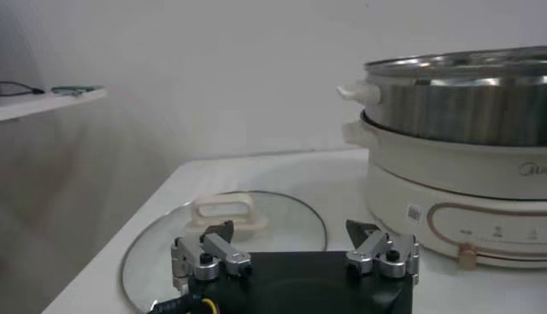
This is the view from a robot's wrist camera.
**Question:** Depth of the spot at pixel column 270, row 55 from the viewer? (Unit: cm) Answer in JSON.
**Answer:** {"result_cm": 64.7}

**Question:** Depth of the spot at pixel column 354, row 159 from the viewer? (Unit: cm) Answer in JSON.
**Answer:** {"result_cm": 65.1}

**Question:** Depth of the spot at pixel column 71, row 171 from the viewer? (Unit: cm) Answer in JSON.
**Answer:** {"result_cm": 77.9}

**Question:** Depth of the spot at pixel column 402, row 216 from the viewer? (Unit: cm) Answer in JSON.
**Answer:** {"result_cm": 35.2}

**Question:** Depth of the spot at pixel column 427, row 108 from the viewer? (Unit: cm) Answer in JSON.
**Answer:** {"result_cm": 29.0}

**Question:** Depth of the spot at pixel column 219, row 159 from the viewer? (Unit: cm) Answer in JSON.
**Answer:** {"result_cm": 72.8}

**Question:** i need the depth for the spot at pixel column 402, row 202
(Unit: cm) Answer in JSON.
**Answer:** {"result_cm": 34.9}

